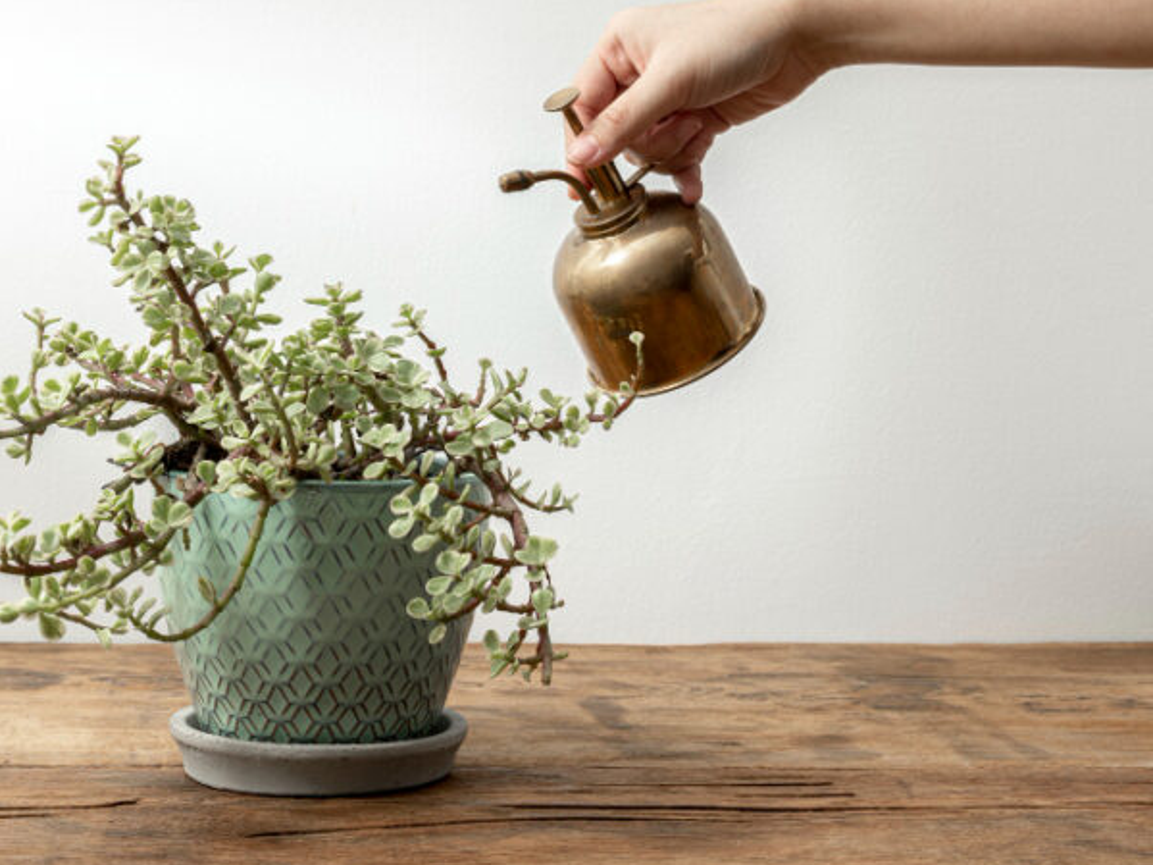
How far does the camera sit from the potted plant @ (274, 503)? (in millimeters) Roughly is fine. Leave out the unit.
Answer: 1034
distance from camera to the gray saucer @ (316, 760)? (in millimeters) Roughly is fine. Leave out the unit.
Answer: 1058
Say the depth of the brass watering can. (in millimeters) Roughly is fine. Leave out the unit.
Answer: 1066
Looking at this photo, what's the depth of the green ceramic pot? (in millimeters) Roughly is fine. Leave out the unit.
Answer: 1046
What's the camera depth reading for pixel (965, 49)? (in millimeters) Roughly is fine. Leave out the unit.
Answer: 1080
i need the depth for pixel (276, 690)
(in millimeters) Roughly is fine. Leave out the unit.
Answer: 1057
